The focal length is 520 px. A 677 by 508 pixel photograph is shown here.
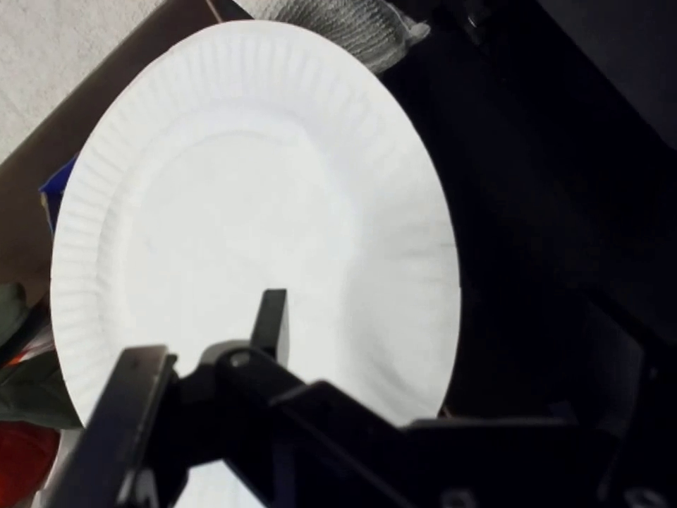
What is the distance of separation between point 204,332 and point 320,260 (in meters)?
0.07

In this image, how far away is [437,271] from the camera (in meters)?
0.19

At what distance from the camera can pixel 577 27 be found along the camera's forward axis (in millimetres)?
350

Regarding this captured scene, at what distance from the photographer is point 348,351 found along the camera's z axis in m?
0.22

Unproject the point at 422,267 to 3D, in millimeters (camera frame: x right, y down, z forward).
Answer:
(32, 5, 194)

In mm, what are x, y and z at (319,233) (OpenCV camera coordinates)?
(-8, -9, 227)

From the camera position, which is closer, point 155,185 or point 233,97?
point 233,97

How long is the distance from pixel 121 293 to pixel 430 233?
0.563ft

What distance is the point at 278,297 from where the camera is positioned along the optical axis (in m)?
0.15

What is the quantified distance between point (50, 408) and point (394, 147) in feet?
0.99

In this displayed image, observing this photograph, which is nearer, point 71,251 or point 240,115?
point 240,115

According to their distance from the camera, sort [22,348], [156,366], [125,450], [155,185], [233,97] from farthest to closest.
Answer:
1. [22,348]
2. [155,185]
3. [233,97]
4. [156,366]
5. [125,450]

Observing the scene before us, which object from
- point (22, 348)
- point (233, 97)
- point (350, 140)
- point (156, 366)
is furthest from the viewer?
point (22, 348)

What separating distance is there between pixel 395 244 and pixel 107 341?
16.5 cm

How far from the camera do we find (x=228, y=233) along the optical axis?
249 millimetres

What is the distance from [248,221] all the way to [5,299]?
213 millimetres

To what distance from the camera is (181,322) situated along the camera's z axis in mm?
259

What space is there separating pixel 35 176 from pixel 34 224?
0.173 feet

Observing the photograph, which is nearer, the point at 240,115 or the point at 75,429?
the point at 240,115

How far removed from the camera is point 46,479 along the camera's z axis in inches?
14.94

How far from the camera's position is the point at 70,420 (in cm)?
35.6

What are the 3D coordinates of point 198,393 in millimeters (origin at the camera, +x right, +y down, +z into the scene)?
(-30, 30, 110)

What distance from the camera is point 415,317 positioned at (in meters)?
0.20
